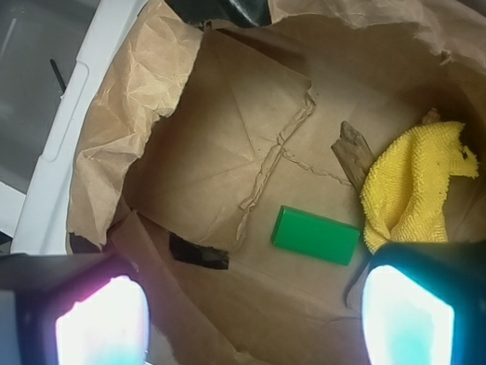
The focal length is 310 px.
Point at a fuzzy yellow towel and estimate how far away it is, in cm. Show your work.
Location: (415, 182)
Endpoints: (360, 193), (479, 175)
Span in pixels = √((479 − 360)² + (193 − 175)²) = 120 px
Actual span ≈ 7.7 cm
Distance = focal length × actual span ÷ span in pixels = 310 × 7.7 ÷ 120 = 19.9 cm
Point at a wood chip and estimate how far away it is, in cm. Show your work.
Location: (353, 152)
Endpoints: (340, 162), (368, 147)
Span in pixels = √((368 − 340)² + (162 − 147)²) = 32 px
Actual span ≈ 2.3 cm
Distance = focal length × actual span ÷ span in pixels = 310 × 2.3 ÷ 32 = 22.3 cm
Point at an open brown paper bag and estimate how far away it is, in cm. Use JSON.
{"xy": [236, 124], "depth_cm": 23.4}
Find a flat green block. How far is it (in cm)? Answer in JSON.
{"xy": [316, 236], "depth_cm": 22.8}
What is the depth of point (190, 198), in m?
0.24
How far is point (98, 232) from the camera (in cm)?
11.8
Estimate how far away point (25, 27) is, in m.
0.31
